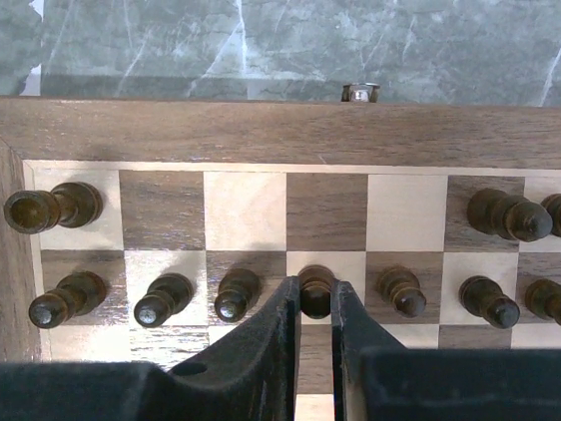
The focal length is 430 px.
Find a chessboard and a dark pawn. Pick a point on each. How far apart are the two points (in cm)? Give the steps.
Chessboard: at (271, 189), depth ~ 16.3 cm
Dark pawn: at (80, 291), depth ~ 15.3 cm
Difference in the image plane ~ 7.6 cm
Depth difference = 16.3 - 15.3 = 1.0 cm
Distance = sqrt(difference in the image plane**2 + depth difference**2) = sqrt(7.6**2 + 1.0**2) = 7.7 cm
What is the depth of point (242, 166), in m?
0.161
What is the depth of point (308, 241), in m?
0.167
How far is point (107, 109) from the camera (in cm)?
15.4
